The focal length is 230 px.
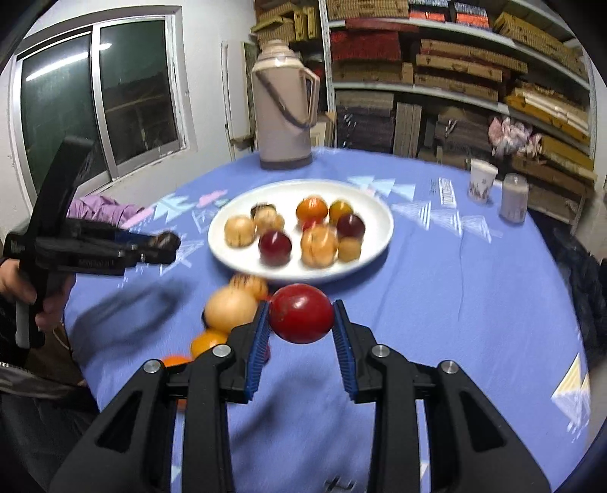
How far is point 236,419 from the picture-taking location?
0.463 feet

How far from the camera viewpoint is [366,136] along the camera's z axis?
1.366 m

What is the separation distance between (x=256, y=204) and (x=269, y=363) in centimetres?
28.3

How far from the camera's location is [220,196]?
0.499m

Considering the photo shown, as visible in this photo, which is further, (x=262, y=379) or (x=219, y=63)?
(x=219, y=63)

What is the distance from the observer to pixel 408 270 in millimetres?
266

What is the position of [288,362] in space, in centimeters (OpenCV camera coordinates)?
(-1.0, 9.8, 18.5)

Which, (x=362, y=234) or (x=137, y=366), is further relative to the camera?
(x=362, y=234)

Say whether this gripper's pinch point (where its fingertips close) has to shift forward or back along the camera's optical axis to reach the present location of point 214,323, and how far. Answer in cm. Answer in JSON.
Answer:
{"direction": "forward", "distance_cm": 4.6}

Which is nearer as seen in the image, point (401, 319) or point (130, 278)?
point (401, 319)

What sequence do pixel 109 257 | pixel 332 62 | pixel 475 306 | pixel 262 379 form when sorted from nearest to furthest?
1. pixel 109 257
2. pixel 262 379
3. pixel 475 306
4. pixel 332 62

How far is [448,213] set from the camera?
37.2 cm

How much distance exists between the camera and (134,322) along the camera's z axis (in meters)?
0.219

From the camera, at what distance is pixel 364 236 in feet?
1.039

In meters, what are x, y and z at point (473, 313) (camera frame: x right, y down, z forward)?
(0.191, 0.070, 0.197)

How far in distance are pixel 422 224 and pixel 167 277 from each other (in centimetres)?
40.1

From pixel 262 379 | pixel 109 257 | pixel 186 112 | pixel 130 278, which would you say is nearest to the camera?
pixel 109 257

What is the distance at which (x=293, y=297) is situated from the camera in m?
0.106

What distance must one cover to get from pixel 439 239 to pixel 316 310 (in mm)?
298

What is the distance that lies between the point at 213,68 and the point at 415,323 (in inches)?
70.96

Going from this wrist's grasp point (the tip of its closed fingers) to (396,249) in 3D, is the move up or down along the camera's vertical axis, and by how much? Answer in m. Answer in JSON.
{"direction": "up", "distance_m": 0.036}

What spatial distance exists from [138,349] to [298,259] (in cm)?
22.0

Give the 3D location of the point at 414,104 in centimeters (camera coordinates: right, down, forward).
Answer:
(69.9, -88.1, 109.0)

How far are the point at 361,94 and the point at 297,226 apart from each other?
1.348 meters

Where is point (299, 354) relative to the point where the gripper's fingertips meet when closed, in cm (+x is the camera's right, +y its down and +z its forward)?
(-0.1, 5.6, 6.2)

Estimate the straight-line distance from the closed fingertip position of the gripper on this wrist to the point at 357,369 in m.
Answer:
0.064

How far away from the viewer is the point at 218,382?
60 millimetres
